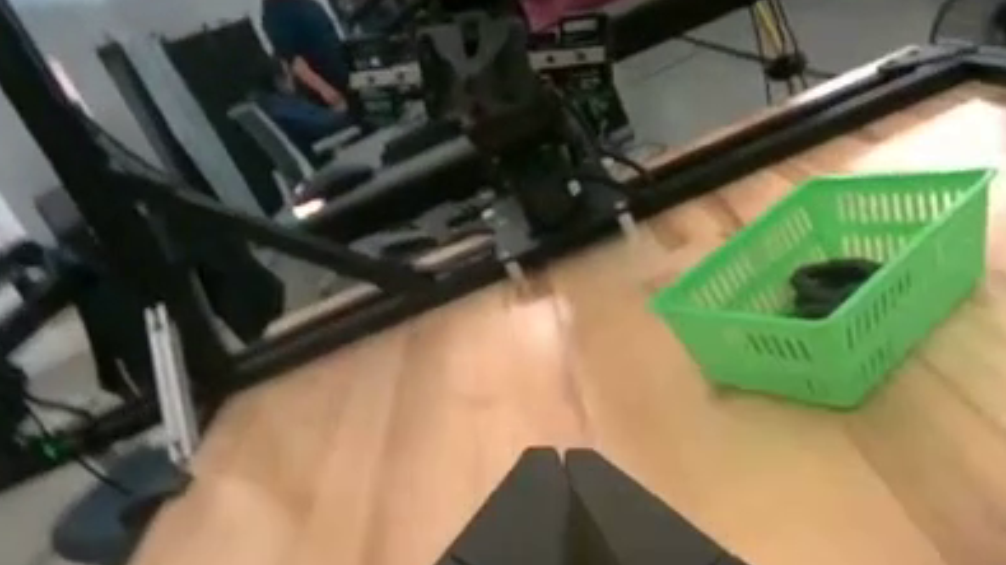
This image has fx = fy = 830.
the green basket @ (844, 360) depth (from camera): 36.5 cm
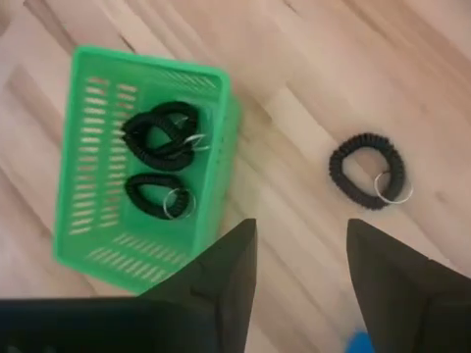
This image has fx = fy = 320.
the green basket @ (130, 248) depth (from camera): 25.1 cm
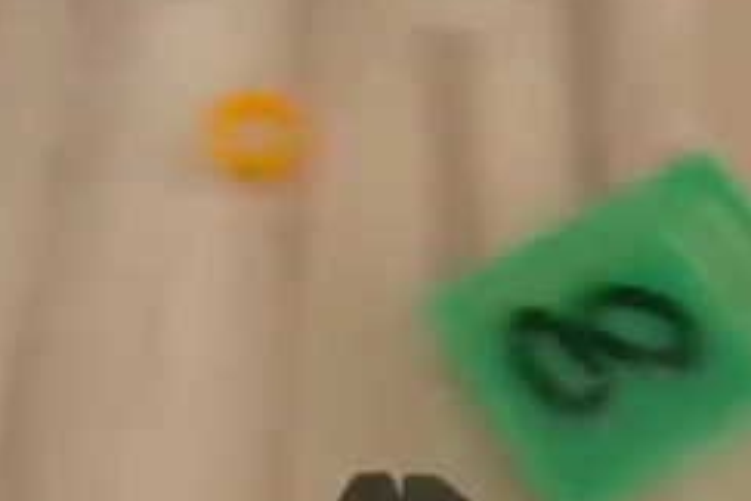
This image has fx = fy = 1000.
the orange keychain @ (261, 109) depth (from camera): 52.9 cm
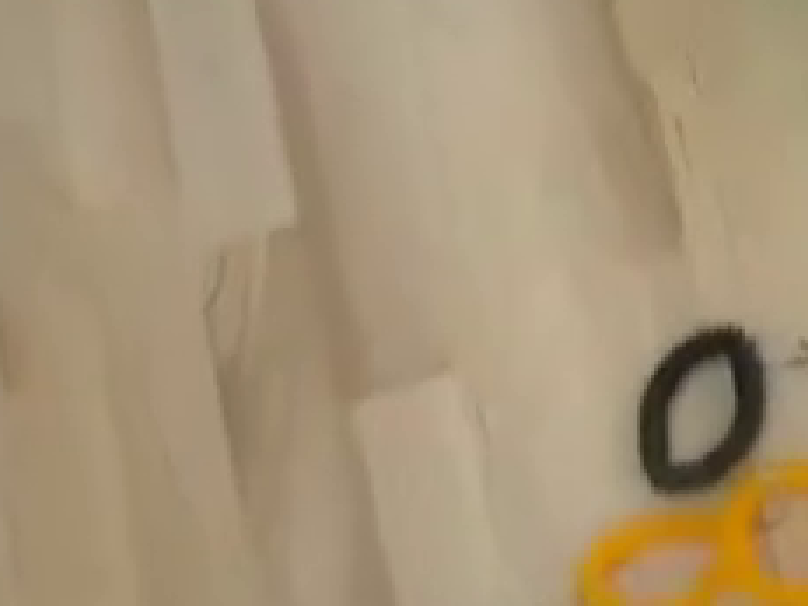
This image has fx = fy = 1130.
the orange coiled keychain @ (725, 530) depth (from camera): 38.7 cm
